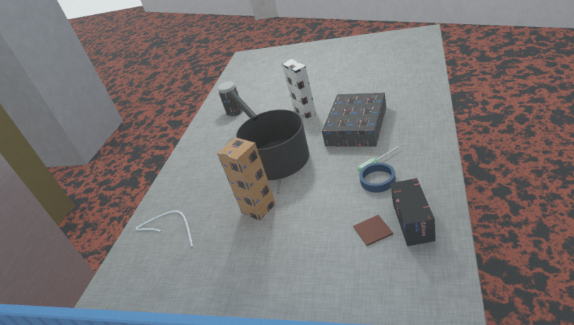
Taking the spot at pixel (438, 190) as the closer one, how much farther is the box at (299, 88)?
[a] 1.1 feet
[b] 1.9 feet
[a]

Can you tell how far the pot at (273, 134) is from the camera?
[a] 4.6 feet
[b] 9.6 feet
[a]

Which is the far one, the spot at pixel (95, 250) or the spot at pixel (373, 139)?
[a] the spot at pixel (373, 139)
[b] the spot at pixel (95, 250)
[b]

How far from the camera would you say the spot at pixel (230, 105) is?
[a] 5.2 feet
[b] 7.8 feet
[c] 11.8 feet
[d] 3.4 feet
[a]

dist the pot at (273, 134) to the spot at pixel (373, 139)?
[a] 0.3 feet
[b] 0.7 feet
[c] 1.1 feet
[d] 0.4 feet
[c]

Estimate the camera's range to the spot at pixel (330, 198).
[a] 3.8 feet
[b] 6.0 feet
[a]

